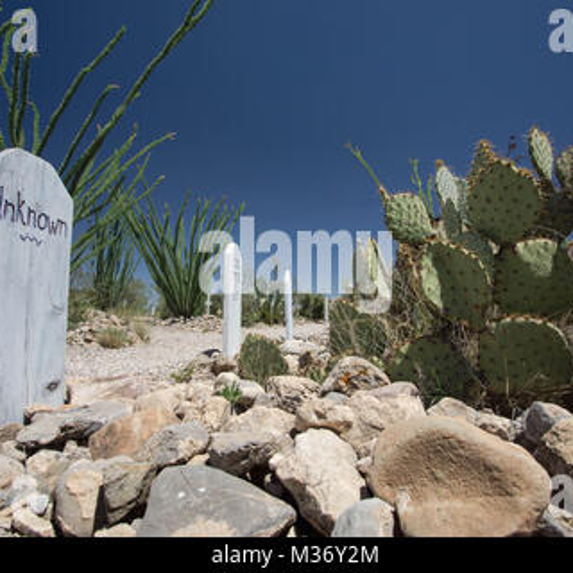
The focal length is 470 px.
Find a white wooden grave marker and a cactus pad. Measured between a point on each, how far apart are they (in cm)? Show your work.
White wooden grave marker: pixel (9, 296), depth ≈ 114.8 cm
Cactus pad: pixel (525, 357), depth ≈ 116.0 cm
Difference in the image plane ≈ 128.3 cm
Depth difference = 116.0 - 114.8 = 1.2 cm
Total distance = √(difference in the image plane² + depth difference²) = √(128.3² + 1.2²) = 128.3 cm
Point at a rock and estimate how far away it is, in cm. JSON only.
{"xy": [457, 480], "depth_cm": 71.3}
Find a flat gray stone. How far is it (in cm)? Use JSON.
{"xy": [212, 507], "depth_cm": 71.5}
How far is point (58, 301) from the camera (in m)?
1.315
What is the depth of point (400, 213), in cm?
148.5
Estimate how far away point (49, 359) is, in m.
1.271
